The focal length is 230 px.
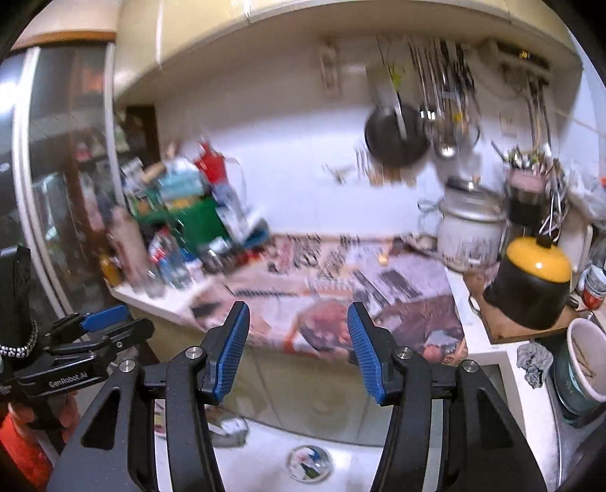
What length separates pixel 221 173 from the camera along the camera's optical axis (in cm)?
96.6

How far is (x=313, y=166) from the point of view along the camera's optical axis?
869mm

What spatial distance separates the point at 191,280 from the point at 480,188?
38.79 inches

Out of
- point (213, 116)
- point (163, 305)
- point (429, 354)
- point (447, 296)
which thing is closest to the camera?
point (429, 354)

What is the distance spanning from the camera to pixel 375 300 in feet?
1.915

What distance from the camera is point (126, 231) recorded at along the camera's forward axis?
0.663 m

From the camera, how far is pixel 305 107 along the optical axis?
77.1 cm

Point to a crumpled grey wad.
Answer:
(534, 363)

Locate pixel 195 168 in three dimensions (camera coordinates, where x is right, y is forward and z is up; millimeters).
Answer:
(-417, 858, 334)

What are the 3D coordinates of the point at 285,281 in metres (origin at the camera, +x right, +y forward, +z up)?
(-0.034, 0.725, -0.099)

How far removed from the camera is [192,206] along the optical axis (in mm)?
829

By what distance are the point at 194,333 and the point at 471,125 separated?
44.47 inches

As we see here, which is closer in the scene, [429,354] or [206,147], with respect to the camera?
[429,354]

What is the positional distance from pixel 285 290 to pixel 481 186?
0.677 m

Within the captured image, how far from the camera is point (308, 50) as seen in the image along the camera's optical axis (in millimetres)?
650

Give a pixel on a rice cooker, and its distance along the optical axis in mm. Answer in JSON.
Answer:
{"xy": [470, 231], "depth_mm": 539}

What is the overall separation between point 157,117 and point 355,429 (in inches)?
68.87

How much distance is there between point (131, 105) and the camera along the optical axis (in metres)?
0.812

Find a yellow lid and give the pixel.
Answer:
(538, 260)

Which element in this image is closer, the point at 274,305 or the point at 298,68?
the point at 274,305

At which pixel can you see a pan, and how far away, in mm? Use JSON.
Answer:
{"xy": [394, 136], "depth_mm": 655}

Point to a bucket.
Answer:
(583, 367)

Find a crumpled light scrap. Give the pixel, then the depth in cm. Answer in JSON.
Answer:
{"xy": [231, 428], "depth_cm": 85.3}
